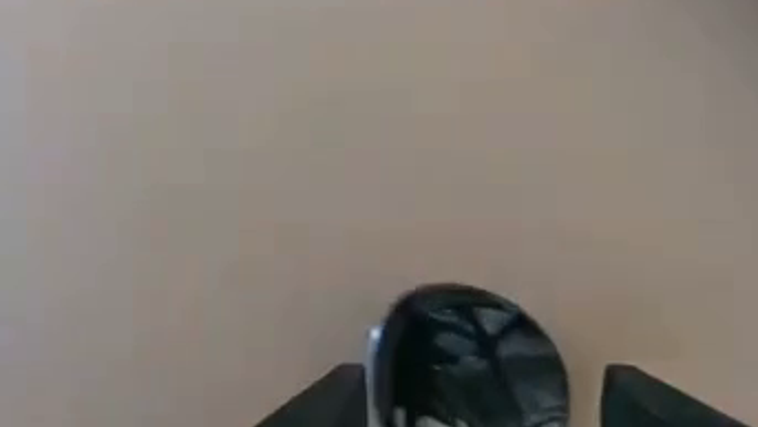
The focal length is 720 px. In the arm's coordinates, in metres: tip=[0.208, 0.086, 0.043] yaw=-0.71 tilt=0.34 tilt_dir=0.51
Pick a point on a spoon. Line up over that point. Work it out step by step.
Spoon: at (467, 375)
Spot straight below the gripper: (462, 370)
Offset right in the picture ≈ 0.001 m
Offset up in the picture ≈ -0.002 m
Picture right, in the arm's axes = (cos(yaw), sin(yaw)) = (cos(-0.71), sin(-0.71)) = (0.758, -0.652)
Picture up, in the arm's axes = (-sin(yaw), cos(yaw)) = (0.652, 0.758)
Move = offset right × picture right + offset up × picture up = 0.001 × (0.758, -0.652) + (-0.002) × (0.652, 0.758) = (-0.001, -0.002) m
New position = tip + move = (0.208, 0.086) + (-0.001, -0.002) = (0.207, 0.084) m
Distance to move = √((-0.001)² + (-0.002)²) = 0.002 m
Already lined up (within 0.02 m)? 0.002 < 0.02, so yes
